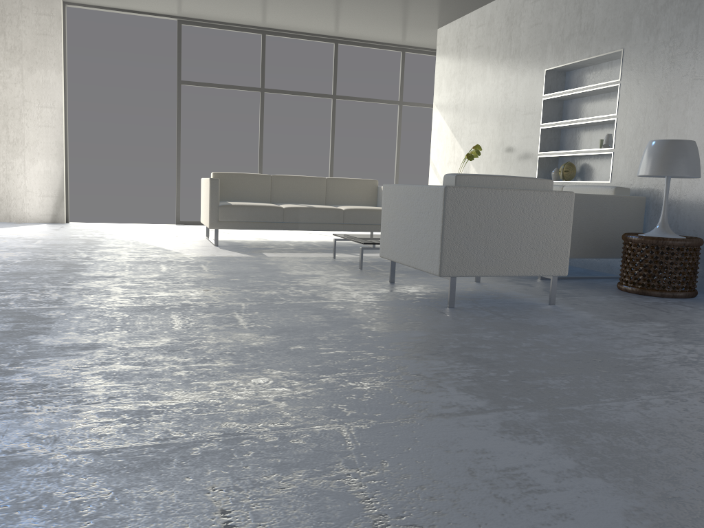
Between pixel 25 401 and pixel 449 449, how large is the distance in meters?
1.05

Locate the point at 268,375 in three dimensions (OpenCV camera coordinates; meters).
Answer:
(-0.25, 0.33, 1.82)

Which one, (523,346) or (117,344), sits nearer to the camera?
(117,344)

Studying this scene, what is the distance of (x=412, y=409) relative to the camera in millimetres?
1589

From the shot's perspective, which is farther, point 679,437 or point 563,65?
point 563,65

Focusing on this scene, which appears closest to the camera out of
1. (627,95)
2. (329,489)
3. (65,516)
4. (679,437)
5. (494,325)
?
(65,516)

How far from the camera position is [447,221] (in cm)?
291

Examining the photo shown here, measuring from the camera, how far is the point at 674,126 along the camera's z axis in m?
4.08

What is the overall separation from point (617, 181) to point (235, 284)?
2985mm

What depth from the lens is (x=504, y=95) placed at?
19.7ft

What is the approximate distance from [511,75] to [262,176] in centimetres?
260

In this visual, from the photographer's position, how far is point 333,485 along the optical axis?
117cm

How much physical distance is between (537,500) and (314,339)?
1238 mm

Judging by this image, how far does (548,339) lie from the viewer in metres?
2.43

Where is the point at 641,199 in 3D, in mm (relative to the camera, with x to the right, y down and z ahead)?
(2023, -454, 4256)

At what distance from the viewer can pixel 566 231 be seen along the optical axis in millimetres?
3135

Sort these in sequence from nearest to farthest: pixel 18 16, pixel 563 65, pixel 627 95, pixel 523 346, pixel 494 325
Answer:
1. pixel 523 346
2. pixel 494 325
3. pixel 627 95
4. pixel 563 65
5. pixel 18 16

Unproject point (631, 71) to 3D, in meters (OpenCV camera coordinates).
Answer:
(2.04, -1.41, 4.44)

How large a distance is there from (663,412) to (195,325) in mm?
1647

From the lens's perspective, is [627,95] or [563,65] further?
[563,65]

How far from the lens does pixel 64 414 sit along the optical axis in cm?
145

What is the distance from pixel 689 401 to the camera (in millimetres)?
1745

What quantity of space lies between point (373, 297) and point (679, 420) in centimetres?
178
